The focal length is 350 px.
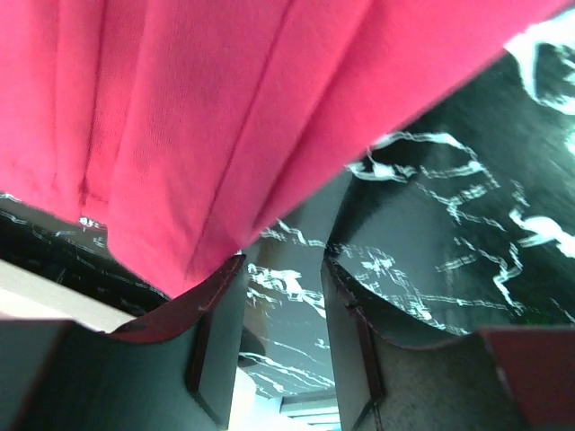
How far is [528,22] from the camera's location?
0.07 metres

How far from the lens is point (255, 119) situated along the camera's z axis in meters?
0.09

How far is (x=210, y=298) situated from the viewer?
9.4cm

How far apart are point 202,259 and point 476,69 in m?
0.11

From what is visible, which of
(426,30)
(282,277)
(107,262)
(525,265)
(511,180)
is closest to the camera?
(426,30)

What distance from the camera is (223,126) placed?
98mm

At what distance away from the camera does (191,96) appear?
93 mm

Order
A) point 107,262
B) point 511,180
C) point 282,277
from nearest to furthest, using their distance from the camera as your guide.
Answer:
point 511,180, point 282,277, point 107,262

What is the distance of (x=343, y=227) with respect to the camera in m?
0.13

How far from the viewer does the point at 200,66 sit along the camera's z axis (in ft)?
0.29

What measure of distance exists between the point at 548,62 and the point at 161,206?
0.12 metres

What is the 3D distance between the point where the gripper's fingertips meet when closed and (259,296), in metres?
0.05

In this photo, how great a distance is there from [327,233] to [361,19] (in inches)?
3.15

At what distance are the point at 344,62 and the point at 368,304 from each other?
6.0 centimetres

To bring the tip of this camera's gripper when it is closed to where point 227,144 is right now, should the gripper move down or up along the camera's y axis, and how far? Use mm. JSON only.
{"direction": "up", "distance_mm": 41}

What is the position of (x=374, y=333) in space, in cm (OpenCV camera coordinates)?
(1.7, 2.3, 7.0)

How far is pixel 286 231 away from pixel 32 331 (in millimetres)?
112

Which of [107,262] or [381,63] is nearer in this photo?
[381,63]

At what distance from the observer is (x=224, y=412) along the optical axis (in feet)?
0.32

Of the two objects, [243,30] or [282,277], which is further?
[282,277]

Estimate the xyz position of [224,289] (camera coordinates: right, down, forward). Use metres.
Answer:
(-0.019, 0.021, 0.102)

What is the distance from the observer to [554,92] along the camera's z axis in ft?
0.26

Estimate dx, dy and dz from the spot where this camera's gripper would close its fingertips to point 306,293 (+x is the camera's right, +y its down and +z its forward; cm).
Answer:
(1.1, 1.9, 2.9)

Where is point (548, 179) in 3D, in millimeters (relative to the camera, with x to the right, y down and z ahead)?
(72, -11, 96)

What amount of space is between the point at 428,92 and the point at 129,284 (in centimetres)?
21.0

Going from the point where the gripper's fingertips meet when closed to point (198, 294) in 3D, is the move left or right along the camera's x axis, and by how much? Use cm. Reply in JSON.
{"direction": "left", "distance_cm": 2.3}
